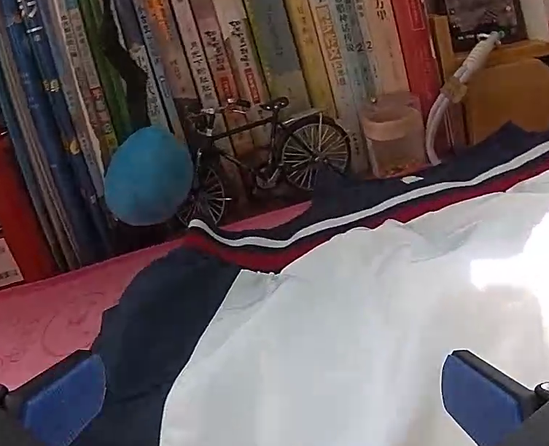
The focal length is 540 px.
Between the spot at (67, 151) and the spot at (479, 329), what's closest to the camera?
the spot at (479, 329)
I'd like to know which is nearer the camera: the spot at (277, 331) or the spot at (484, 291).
the spot at (484, 291)
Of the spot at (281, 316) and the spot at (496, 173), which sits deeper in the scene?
the spot at (496, 173)
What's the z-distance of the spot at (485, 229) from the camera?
23.5 centimetres
